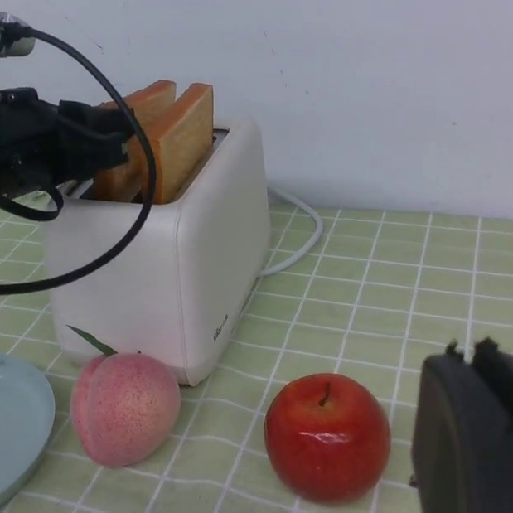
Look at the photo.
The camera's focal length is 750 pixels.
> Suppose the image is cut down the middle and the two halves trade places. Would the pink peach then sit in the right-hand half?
yes
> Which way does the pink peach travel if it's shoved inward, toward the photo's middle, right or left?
right
